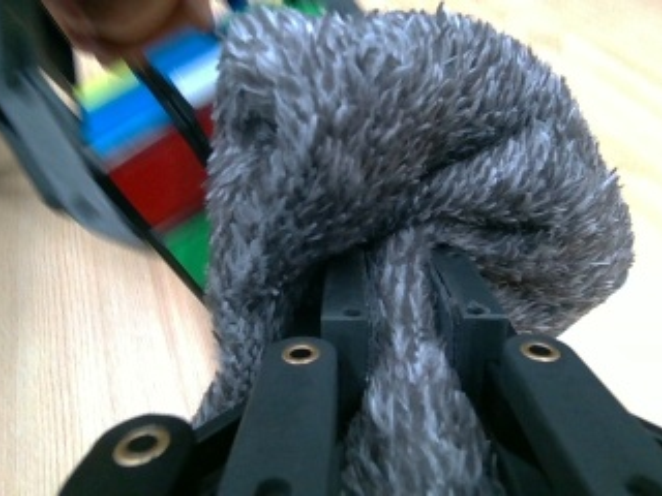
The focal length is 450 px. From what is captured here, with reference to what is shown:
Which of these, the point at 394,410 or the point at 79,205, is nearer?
the point at 394,410

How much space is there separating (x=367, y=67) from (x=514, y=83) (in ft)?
0.092

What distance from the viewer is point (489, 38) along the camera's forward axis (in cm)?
7.7

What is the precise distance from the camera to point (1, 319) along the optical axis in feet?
0.707

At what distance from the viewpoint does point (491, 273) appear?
94 millimetres

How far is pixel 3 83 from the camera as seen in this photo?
0.303ft

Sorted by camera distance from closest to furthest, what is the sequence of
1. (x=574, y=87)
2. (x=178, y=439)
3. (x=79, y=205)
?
(x=178, y=439)
(x=79, y=205)
(x=574, y=87)

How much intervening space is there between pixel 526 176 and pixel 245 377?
0.208 ft

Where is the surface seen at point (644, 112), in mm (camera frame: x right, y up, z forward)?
(214, 92, 292)

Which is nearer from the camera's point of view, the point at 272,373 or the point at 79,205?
the point at 272,373

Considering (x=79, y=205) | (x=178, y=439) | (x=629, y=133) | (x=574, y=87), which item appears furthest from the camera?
(x=574, y=87)

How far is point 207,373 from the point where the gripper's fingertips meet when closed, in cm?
11.6

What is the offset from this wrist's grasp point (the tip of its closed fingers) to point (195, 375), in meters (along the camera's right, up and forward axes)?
(-0.072, -0.047, 0.081)

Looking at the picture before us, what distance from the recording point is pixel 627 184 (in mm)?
251

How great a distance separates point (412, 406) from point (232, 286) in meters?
0.037

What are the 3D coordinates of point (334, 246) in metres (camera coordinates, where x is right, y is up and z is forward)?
(0.001, 0.000, 0.083)

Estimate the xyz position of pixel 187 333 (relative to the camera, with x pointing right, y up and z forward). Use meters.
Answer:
(-0.064, -0.039, 0.206)

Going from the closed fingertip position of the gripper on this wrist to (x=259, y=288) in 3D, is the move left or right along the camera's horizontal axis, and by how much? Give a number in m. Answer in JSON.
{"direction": "left", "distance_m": 0.028}

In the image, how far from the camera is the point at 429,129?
0.075 meters

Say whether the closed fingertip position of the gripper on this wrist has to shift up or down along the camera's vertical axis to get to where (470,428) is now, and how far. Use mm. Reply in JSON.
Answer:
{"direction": "down", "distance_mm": 21}

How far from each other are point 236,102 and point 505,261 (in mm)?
61

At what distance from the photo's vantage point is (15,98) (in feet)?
0.303

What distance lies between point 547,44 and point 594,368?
0.284 meters

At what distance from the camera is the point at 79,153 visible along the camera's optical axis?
0.092 meters

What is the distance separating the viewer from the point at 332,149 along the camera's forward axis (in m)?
0.072

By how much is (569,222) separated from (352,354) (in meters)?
0.051

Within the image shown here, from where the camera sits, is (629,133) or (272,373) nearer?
(272,373)
